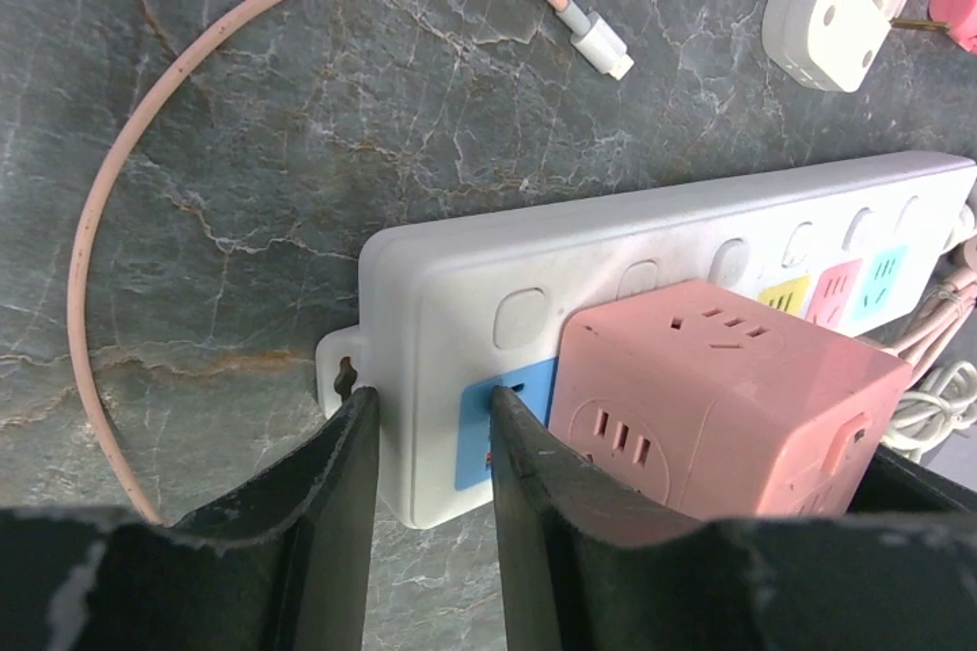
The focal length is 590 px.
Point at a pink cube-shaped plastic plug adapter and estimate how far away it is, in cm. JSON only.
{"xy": [725, 403], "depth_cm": 11.8}
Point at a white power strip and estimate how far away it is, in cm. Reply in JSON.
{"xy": [817, 238], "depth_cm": 20.5}
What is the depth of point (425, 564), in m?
0.220
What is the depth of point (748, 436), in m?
0.114
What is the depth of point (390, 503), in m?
0.153
